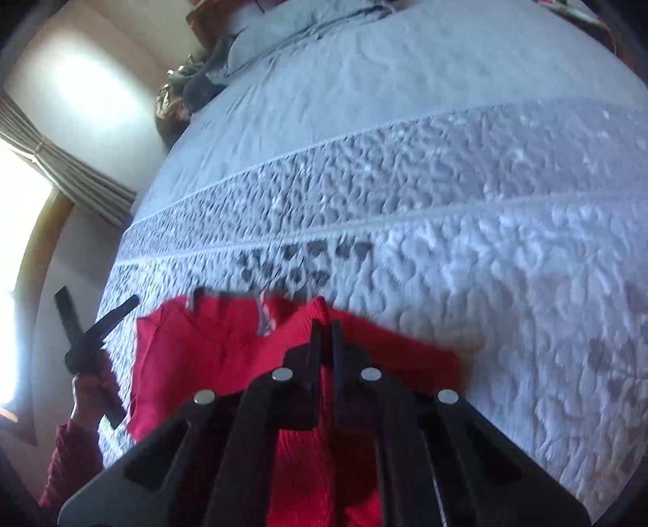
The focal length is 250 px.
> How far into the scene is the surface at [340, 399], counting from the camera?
7.1 centimetres.
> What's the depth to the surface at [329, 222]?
26.8 centimetres.
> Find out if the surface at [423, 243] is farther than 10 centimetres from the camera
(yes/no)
Yes.
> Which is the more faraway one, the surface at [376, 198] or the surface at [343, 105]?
The surface at [343, 105].
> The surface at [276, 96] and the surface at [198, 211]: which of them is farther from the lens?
The surface at [276, 96].
